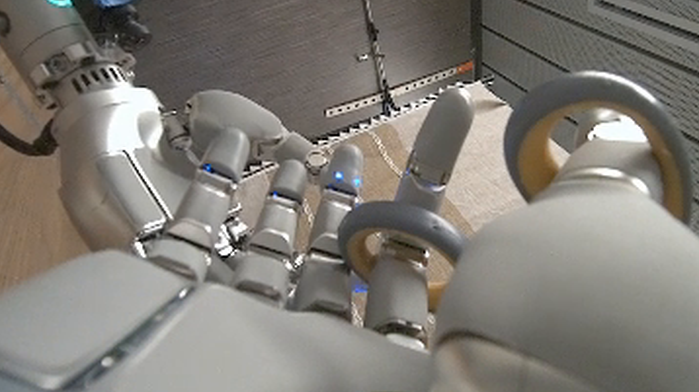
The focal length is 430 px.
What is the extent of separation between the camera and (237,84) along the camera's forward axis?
203.6cm

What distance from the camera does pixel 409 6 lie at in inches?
85.47

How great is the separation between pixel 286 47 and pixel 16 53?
6.085 ft

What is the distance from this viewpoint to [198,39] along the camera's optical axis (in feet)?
6.231

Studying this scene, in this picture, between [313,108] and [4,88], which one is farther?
[313,108]

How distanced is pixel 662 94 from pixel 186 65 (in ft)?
6.048

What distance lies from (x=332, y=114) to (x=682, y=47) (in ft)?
4.977

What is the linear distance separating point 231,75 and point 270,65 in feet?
0.579

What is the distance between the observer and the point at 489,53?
2393 mm

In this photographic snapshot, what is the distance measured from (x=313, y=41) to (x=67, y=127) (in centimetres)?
191.3

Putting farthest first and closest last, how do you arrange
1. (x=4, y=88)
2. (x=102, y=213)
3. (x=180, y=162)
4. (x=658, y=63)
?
(x=658, y=63), (x=4, y=88), (x=180, y=162), (x=102, y=213)

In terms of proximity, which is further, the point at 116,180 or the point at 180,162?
the point at 180,162

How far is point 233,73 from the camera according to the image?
2008 millimetres

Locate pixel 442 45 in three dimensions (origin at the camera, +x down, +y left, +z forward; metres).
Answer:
(-0.754, -0.519, 2.344)

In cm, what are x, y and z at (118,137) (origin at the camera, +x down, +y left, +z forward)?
(-3.0, 12.9, 26.3)

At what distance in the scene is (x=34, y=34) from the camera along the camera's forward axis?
0.263 metres

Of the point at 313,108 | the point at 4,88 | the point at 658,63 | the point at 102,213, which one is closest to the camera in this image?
the point at 102,213

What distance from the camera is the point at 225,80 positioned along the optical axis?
6.600ft

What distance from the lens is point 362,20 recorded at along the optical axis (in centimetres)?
211.7

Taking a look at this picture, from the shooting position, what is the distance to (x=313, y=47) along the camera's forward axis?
2.084m

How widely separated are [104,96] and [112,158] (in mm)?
41

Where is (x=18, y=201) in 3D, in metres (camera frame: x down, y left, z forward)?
(0.006, 0.312, 0.452)

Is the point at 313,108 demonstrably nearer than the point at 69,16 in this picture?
No
